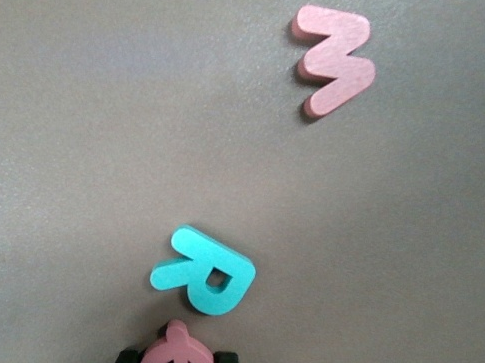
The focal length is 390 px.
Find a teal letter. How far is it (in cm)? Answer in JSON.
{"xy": [204, 276], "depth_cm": 14.4}
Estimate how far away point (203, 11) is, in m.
0.134
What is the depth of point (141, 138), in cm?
14.1
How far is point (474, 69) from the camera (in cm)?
14.0
